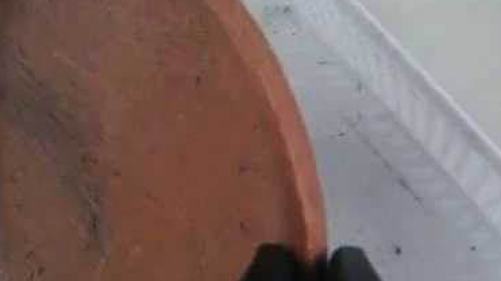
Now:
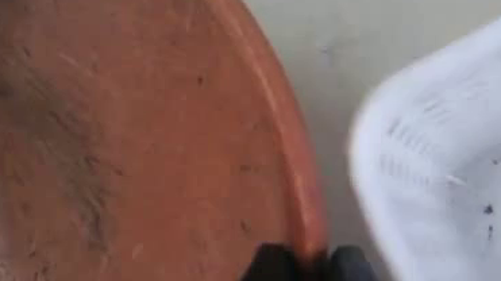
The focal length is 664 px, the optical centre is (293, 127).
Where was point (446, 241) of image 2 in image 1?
hidden
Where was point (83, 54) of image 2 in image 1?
moved
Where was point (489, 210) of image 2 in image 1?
hidden
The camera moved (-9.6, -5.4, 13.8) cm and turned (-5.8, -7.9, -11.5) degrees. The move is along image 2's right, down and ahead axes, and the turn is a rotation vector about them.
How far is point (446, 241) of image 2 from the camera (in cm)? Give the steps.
In image 1: hidden, so can't triangulate
Depth ≈ 21.1 cm
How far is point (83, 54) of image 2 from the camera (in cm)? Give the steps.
In image 1: it moved, so can't triangulate
Depth ≈ 16.7 cm
